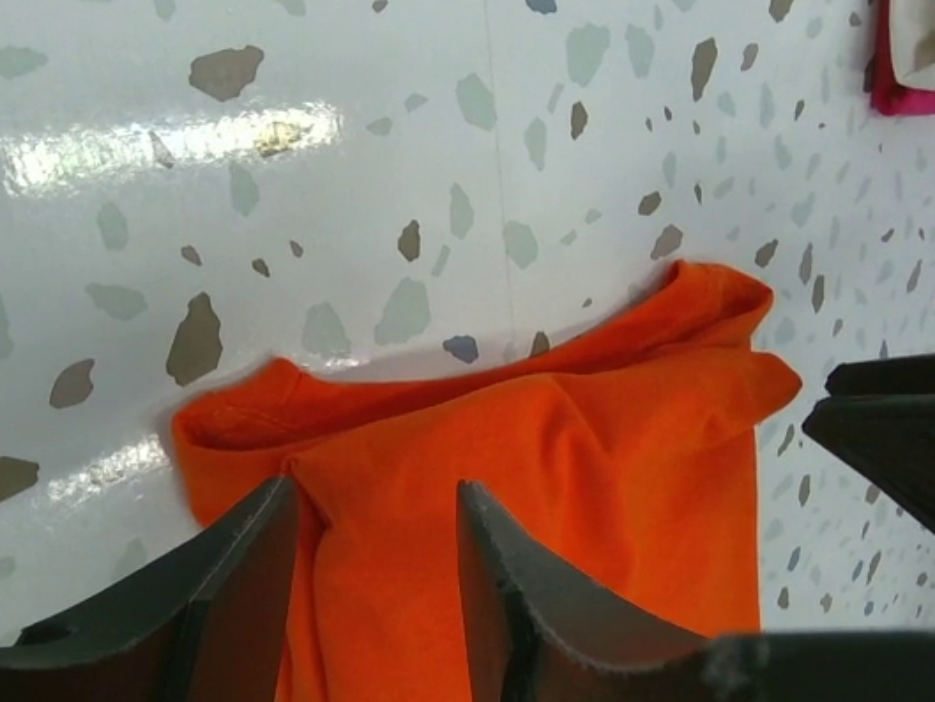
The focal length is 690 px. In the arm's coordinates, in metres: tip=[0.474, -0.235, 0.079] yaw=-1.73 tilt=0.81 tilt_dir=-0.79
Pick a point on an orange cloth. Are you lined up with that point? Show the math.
Orange cloth: at (615, 441)
Going straight down, the gripper lands at: (293, 437)
Gap right in the image ≈ 0.104 m
Gap up in the image ≈ -0.013 m
Image right, in the arm's axes = (cos(yaw), sin(yaw)) = (cos(-1.73), sin(-1.73)) = (-0.159, -0.987)
Image up, in the arm's axes = (-sin(yaw), cos(yaw)) = (0.987, -0.159)
Move = gap right × image right + gap up × image up = 0.104 × (-0.159, -0.987) + (-0.013) × (0.987, -0.159) = (-0.029, -0.101) m
Goal = tip + move = (0.474, -0.235) + (-0.029, -0.101) = (0.445, -0.336) m
Distance to move = √((-0.029)² + (-0.101)²) = 0.105 m
Lined up (within 0.02 m)? 0.105 ≥ 0.02, so no
